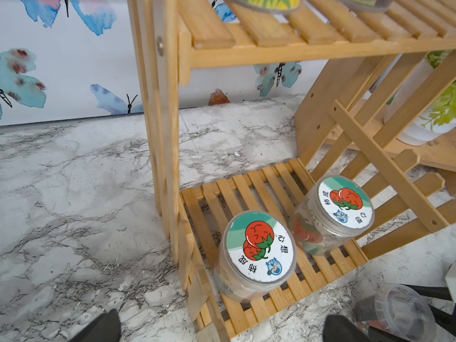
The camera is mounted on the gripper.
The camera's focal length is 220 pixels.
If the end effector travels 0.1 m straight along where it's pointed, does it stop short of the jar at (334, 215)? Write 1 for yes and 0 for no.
1
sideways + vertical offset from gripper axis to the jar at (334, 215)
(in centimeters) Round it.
right by 14, down by 5
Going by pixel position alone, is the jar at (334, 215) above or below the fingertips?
above
